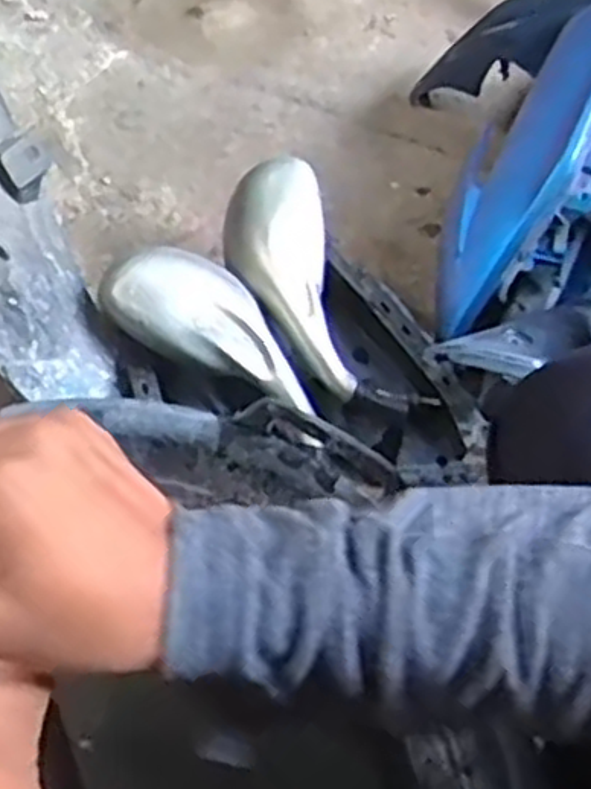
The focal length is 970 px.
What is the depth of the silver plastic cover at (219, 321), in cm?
86.4
